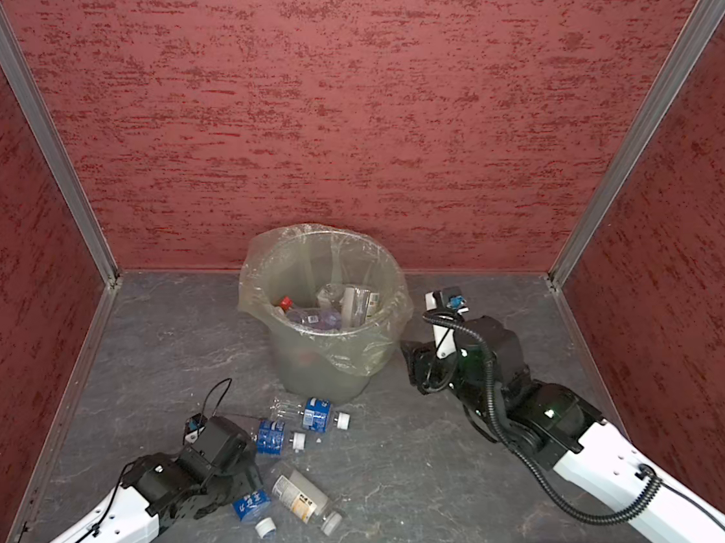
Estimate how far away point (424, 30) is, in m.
0.81
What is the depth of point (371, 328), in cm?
76.8
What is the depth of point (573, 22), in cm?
80.1
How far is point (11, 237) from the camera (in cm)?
88.1
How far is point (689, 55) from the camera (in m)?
0.82
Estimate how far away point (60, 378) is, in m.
1.05
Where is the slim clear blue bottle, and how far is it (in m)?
(330, 319), 0.958 m
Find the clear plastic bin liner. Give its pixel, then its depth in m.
(289, 259), 0.939 m
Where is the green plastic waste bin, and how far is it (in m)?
(302, 285), 1.004 m
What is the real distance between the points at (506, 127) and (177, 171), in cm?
70.2
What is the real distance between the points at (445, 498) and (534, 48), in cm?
83.0
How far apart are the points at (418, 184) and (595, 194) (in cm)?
40.0
